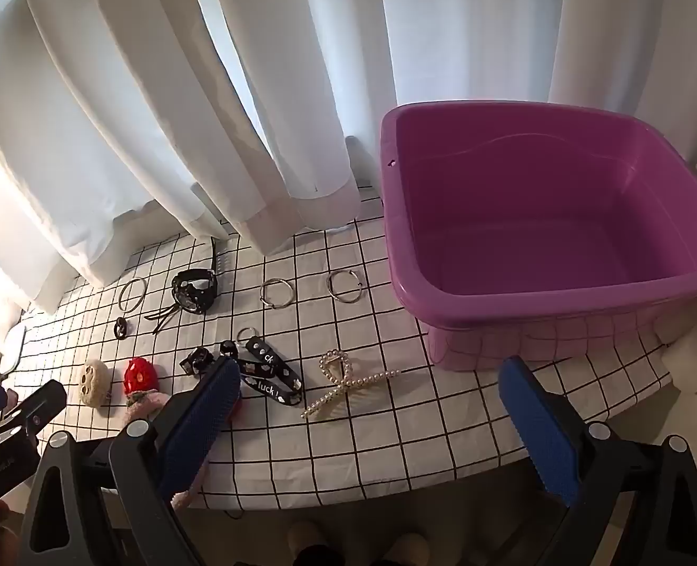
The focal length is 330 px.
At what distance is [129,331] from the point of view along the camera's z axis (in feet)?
1.47

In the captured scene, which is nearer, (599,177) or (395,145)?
(395,145)

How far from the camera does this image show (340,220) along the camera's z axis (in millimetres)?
474

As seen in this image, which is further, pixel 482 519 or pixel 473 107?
pixel 482 519

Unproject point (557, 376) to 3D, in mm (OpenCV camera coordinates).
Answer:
(238, 109, 307)

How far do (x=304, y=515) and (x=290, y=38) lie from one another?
1.21 meters

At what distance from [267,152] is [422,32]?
245 millimetres

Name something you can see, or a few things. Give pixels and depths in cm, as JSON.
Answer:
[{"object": "purple tub", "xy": [568, 298], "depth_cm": 16.9}, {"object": "pearl clip", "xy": [347, 382], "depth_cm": 35.0}]

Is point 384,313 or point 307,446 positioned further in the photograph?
point 384,313

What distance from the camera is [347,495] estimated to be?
28.6 cm

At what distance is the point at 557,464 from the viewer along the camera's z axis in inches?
2.46

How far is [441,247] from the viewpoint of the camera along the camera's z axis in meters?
0.43

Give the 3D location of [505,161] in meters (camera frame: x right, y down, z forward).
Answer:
(0.194, -0.152, 0.353)

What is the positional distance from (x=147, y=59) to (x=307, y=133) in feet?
0.70

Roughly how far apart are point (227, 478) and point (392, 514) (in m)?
0.80

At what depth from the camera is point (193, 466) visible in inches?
2.94

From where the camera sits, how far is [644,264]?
295 millimetres

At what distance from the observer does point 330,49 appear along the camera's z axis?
318 millimetres
